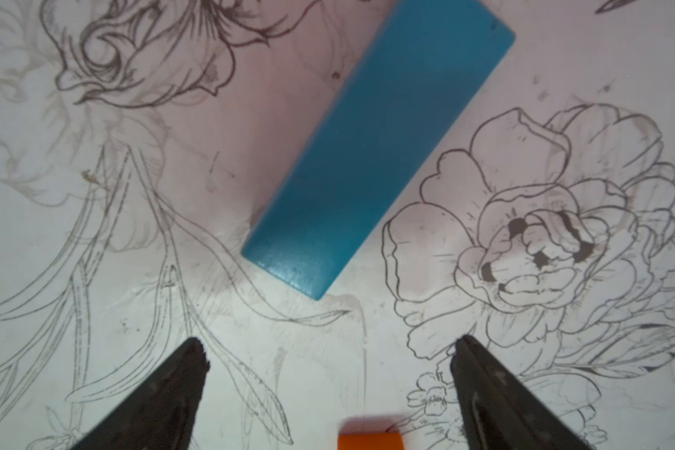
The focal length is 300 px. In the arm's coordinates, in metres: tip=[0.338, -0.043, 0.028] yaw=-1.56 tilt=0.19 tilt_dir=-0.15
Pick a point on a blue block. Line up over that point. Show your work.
Blue block: at (376, 126)
Where the gripper would land: (330, 308)
Gap right in the picture ≈ 0.012 m
Gap up in the picture ≈ 0.067 m
Picture right, in the arm's axes = (cos(yaw), sin(yaw)) = (cos(-1.56), sin(-1.56)) = (0.011, -1.000)
Picture up, in the arm's axes = (-sin(yaw), cos(yaw)) = (1.000, 0.011)
Move = gap right × picture right + gap up × picture up = 0.012 × (0.011, -1.000) + 0.067 × (1.000, 0.011) = (0.067, -0.011) m
New position = tip + move = (0.338, -0.043) + (0.067, -0.011) = (0.405, -0.054) m
Distance to move = √(0.067² + (-0.011)²) = 0.068 m
Lined up before the move (within 0.02 m)? 0.068 ≥ 0.02, so no
